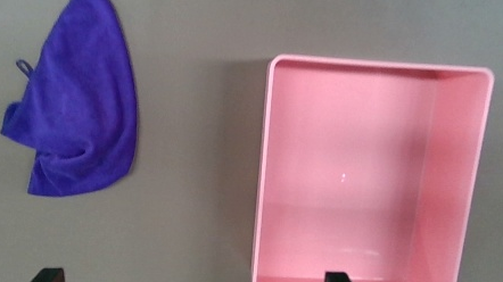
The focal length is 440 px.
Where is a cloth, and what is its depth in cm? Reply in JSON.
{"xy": [74, 115], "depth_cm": 54.2}
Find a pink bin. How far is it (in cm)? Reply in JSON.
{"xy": [370, 151], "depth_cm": 57.7}
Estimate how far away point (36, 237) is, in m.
0.595
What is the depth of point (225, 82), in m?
0.558
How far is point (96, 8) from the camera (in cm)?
53.5
